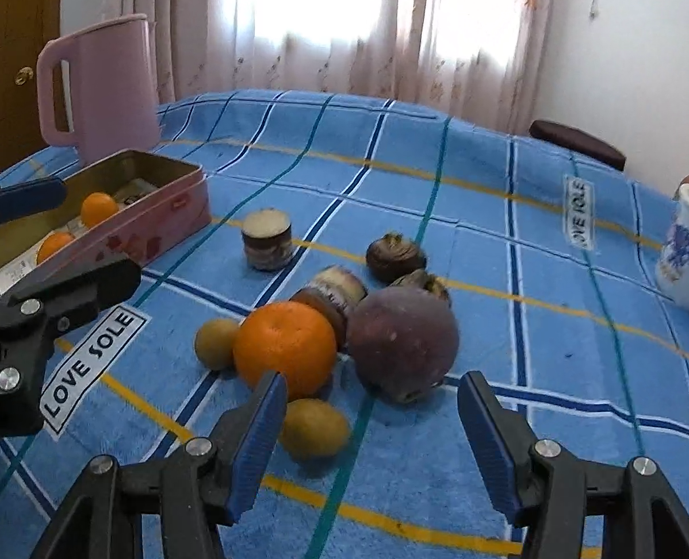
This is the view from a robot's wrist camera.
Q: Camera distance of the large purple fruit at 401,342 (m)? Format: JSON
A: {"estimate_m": 0.137}
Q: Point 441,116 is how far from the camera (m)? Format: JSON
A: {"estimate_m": 0.368}
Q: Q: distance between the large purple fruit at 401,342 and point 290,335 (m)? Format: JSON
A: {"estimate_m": 0.046}
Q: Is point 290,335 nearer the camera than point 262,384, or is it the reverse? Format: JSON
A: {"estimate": "point 262,384"}
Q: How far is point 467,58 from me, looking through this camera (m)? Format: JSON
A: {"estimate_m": 1.499}
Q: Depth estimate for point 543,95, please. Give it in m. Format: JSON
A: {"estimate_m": 1.911}
